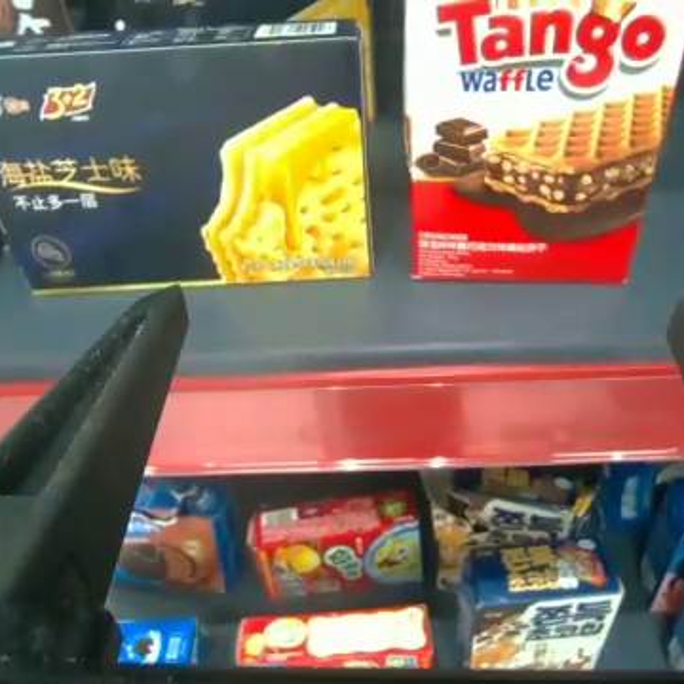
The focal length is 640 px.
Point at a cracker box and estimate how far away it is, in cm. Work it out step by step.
Location: (540, 76)
Edge pixels: (407, 141), (662, 141)
Apparent size = 662 - 407 = 255 px
Actual size ≈ 9.8 cm
Distance from the camera = focal length × actual size / apparent size = 640 × 9.8 / 255 = 24.6 cm
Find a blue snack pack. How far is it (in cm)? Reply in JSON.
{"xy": [156, 639], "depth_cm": 49.0}
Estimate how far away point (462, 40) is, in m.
0.224
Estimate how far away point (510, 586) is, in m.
0.450
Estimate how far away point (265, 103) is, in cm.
24.2
